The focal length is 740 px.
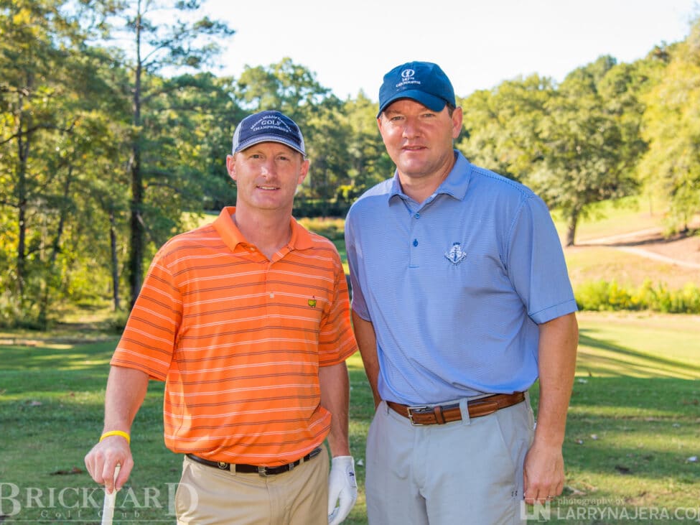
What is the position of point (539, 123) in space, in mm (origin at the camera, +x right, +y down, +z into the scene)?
(12038, -8846, 47088)

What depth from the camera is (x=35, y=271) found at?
80.9ft

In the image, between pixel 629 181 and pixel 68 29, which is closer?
pixel 68 29

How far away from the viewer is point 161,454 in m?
5.78

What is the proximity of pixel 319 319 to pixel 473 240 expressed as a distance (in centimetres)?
69

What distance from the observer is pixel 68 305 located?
30912 mm

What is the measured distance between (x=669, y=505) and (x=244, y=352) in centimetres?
336

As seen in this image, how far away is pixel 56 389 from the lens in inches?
331

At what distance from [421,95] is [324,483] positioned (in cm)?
162

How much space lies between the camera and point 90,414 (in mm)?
7048

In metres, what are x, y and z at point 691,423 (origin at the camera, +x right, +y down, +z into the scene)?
(3.34, 1.57, 7.24)

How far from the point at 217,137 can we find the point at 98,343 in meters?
28.4

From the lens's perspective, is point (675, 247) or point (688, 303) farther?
point (675, 247)

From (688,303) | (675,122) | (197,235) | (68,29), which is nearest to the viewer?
(197,235)

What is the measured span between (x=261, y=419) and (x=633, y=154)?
46534mm

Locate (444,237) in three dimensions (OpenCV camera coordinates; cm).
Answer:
(37, -10, 290)

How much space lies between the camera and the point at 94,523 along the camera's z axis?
440 cm

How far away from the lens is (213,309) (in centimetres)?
276

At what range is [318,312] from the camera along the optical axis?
2.97m

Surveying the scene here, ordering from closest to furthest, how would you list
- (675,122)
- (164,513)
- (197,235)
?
(197,235) → (164,513) → (675,122)

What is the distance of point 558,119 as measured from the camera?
4527cm

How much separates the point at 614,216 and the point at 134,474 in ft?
181

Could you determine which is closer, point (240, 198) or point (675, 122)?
point (240, 198)
